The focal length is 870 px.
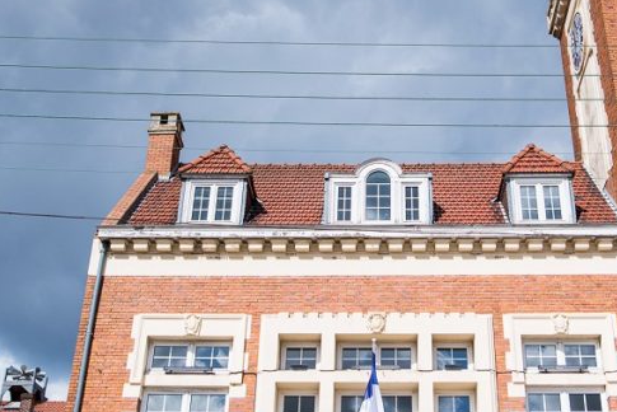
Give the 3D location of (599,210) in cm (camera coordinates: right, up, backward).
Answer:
(724, -12, -2121)

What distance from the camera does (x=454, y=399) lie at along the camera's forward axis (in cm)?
1860

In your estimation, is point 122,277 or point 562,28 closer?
point 122,277

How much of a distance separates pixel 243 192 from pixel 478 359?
704 centimetres

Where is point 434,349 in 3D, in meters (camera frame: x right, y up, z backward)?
(2.74, -3.10, -18.92)

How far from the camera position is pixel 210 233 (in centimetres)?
2000

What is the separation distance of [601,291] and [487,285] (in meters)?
2.49

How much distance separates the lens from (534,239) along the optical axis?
1937 centimetres

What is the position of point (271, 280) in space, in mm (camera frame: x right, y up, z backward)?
(-818, -1666, -19753)

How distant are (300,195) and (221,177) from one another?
2233mm

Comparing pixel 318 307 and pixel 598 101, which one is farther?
pixel 598 101

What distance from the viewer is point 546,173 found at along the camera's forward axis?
21.1 m

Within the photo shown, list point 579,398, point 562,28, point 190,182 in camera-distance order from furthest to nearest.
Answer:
point 562,28 → point 190,182 → point 579,398

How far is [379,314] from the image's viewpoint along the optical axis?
19066 millimetres

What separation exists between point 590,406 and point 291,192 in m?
9.17

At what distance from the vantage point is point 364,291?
63.8ft

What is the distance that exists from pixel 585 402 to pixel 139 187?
12.3 meters

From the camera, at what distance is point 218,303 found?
19648mm

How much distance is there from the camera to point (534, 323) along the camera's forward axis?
18667 millimetres

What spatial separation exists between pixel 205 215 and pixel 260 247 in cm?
220

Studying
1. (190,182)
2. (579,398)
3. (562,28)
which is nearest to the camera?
(579,398)

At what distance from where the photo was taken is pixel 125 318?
1971 centimetres
